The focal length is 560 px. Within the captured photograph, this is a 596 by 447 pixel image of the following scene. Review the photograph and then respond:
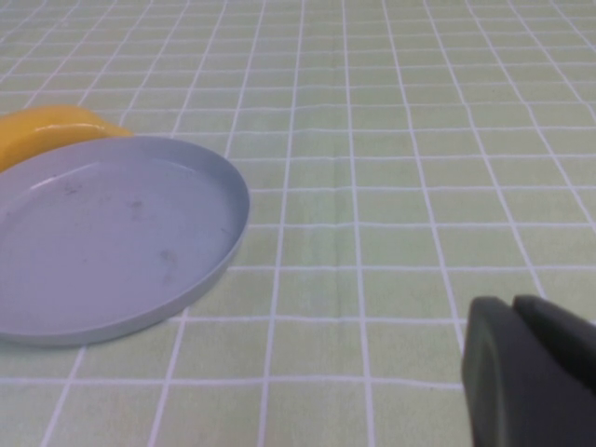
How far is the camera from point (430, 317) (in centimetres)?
30.7

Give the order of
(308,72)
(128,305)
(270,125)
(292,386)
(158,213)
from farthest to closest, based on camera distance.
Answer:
(308,72), (270,125), (158,213), (128,305), (292,386)

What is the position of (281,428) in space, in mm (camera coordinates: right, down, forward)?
(-4, 90, 255)

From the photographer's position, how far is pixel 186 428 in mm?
255

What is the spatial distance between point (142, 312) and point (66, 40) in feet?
1.61

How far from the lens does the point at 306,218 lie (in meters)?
0.37

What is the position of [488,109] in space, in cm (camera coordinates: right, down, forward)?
(17.1, -10.4, 48.7)

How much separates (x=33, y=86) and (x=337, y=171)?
34.5 centimetres

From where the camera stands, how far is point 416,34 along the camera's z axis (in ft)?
2.06

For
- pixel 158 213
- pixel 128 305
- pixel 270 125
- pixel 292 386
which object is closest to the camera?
pixel 292 386

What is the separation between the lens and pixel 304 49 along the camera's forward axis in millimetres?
610

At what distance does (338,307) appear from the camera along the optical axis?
0.31 metres

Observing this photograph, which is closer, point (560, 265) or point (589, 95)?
point (560, 265)

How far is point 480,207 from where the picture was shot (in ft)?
1.25

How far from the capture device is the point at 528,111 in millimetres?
483

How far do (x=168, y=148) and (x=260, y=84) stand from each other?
16.1 cm

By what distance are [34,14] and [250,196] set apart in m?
0.54

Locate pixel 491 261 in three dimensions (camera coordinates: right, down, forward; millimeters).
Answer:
(122, 19, 341)

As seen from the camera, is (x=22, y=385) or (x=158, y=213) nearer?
(x=22, y=385)

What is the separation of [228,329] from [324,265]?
7.3 centimetres

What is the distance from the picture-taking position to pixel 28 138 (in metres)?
0.41
